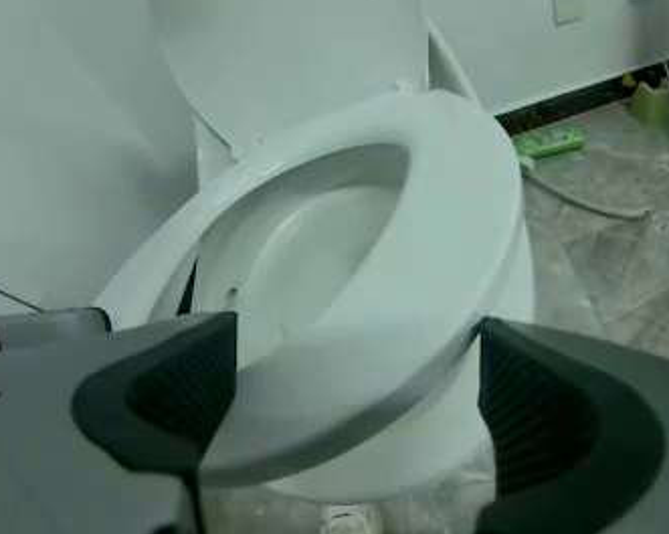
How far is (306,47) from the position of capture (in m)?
0.328

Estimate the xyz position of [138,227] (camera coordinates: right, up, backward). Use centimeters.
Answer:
(-57.9, 8.6, -83.4)

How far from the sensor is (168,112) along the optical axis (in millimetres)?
773

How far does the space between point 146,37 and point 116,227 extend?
20.42 inches

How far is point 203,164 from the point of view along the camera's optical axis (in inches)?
17.20

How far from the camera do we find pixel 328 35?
0.313 m

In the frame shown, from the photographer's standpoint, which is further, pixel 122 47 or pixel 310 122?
pixel 122 47

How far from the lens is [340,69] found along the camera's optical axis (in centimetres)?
34.4

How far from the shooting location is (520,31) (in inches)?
20.02

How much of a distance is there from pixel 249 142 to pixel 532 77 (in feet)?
2.493

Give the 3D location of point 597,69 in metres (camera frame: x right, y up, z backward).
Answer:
(0.757, 0.506, -0.556)

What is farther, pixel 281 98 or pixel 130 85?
pixel 130 85

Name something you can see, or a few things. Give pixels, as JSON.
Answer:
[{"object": "seat", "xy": [425, 249]}]

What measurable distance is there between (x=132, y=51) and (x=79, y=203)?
426mm

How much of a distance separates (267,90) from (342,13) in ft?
0.498

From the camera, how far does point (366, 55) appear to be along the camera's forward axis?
0.324 m

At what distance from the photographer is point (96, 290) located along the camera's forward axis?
2.262 ft

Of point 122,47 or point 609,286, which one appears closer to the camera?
point 609,286
